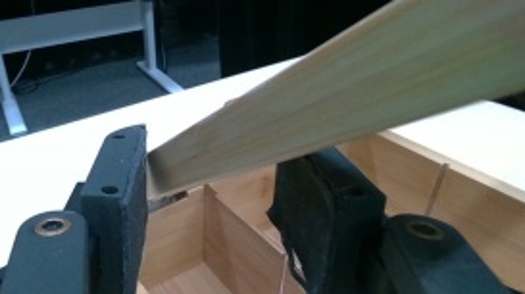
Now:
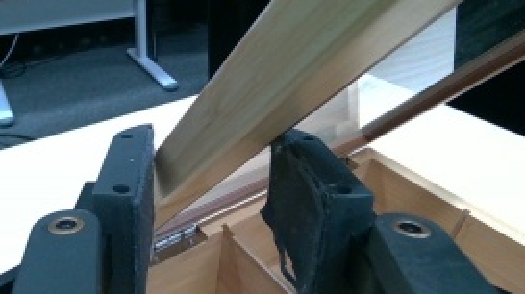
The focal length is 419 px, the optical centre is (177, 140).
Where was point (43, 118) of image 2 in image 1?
hidden
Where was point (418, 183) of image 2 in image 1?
[399, 142]
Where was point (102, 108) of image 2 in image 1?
hidden
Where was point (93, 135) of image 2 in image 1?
[92, 126]
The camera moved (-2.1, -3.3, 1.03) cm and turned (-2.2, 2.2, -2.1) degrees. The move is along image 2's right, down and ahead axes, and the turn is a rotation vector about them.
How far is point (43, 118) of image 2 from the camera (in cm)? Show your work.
In image 1: hidden, so can't triangulate
Depth by eye ~ 172.3 cm
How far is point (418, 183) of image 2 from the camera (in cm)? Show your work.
In image 1: (399, 142)
Lens distortion: small
With the camera's turn undone = (399, 142) rotated by (2.2, -2.2, 2.1) degrees = (379, 134)
Disparity in y = 134 - 183 = -49 px
Pixels from centre = 134 - 140 = -6 px
Depth = (focal length * move down - pixels from centre * move ahead) / disparity = (419 * (-3.3) - (-6) * 1.03) / (-49) = (-1382.7 - (-6.18)) / (-49) = -1376.52 / (-49) = 28.1 cm
